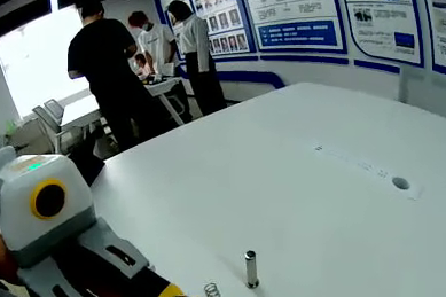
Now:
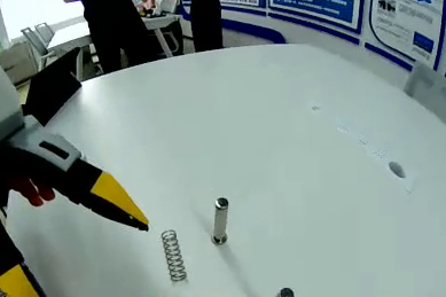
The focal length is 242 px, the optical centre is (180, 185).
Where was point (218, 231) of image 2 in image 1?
[250, 277]
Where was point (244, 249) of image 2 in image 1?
[274, 288]
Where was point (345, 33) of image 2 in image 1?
[334, 57]
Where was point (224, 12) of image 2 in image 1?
[218, 65]
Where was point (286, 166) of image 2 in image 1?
[299, 210]
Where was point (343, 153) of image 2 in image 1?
[348, 184]
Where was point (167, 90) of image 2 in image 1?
[185, 159]
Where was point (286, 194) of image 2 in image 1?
[303, 235]
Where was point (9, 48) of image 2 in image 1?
[22, 126]
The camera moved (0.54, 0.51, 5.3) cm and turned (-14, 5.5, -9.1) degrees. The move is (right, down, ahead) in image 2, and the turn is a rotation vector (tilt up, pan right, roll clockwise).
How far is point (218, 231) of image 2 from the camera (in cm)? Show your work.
Match in image 1: (250, 277)
Lens distortion: too large to triangulate
Depth by eye ≈ 23.0 cm
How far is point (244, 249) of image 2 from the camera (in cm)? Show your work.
Match in image 1: (274, 288)
Lens distortion: too large to triangulate
Depth by eye ≈ 23.5 cm
